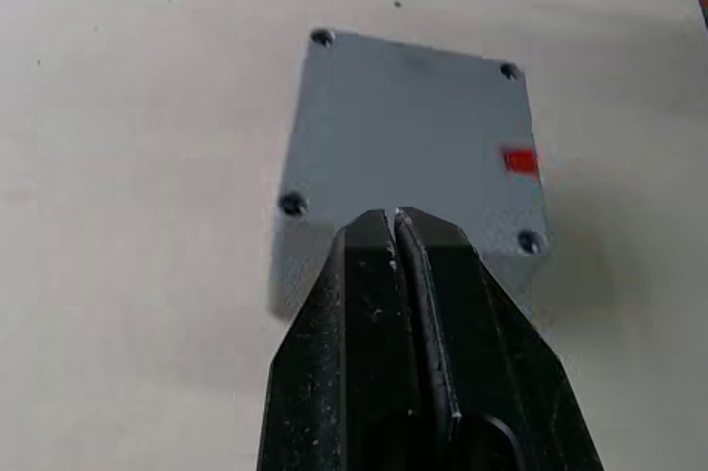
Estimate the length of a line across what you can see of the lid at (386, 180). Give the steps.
True size ≈ 7.1 cm
Opposite edges: (282, 171), (542, 194)
Size in the image = √((542 − 282)² + (194 − 171)²) = 261 px
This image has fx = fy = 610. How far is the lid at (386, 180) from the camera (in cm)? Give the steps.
Distance from the camera = focal length × true size / size in the image = 610 × 7.1 / 261 = 16.6 cm
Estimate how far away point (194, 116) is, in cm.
23.8
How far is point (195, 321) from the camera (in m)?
0.187
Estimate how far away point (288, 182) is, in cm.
15.8
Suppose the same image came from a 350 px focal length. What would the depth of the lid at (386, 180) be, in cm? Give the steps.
Distance from the camera = focal length × true size / size in the image = 350 × 7.1 / 261 = 9.5 cm
